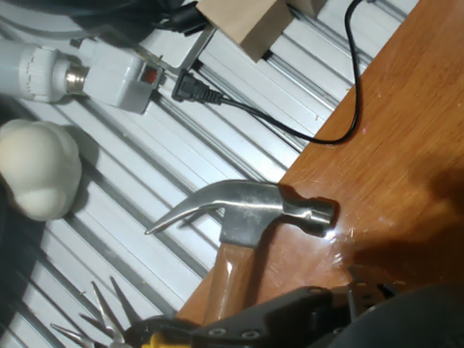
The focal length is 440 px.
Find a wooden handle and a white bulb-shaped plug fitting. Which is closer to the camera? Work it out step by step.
Wooden handle: pixel (231, 279), depth ≈ 32.1 cm
White bulb-shaped plug fitting: pixel (42, 72), depth ≈ 36.9 cm
Depths: 32.1 < 36.9
Closer: wooden handle
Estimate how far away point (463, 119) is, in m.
0.346
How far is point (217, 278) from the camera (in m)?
0.325
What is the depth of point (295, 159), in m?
0.366
